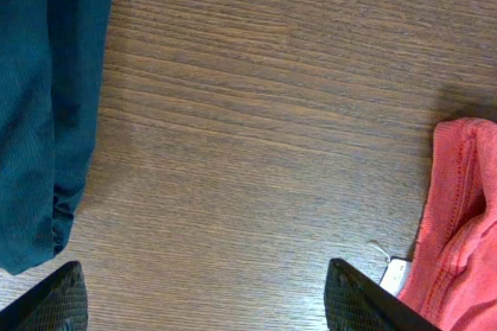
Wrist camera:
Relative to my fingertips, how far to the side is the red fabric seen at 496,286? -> Roughly 16.2 centimeters right.
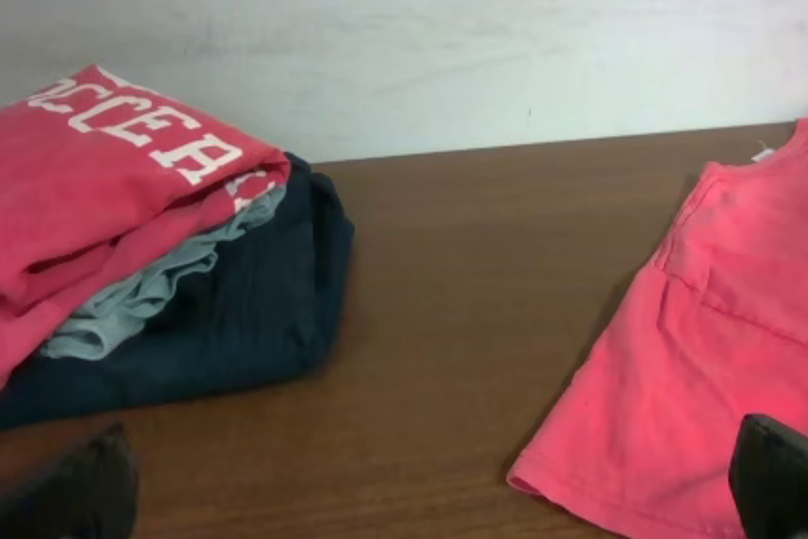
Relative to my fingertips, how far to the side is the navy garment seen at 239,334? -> Roughly 10.8 centimeters left.
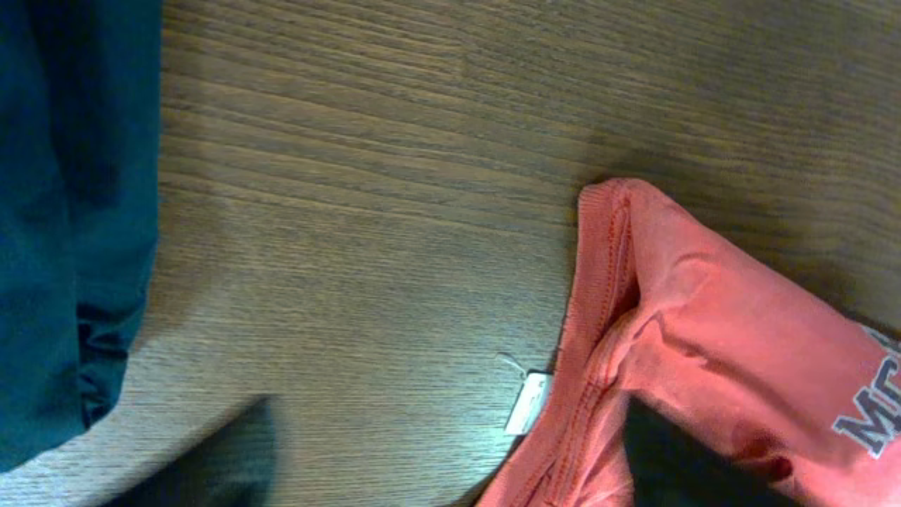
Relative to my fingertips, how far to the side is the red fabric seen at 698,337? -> Roughly 10.6 centimeters right.
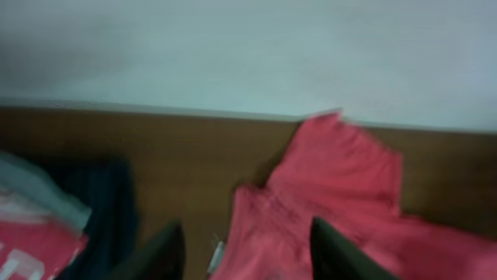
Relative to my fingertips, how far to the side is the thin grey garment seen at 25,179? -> Roughly 23.8 centimeters left.
